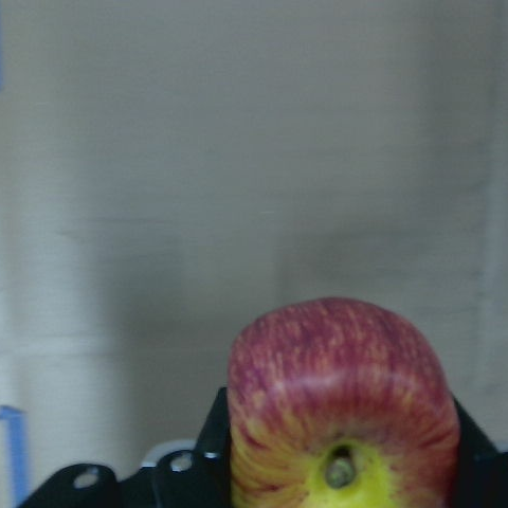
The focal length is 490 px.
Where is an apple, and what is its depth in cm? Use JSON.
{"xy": [342, 413], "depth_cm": 11.0}
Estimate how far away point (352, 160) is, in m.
0.218
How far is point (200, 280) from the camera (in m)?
0.223
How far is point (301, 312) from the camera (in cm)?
13.1
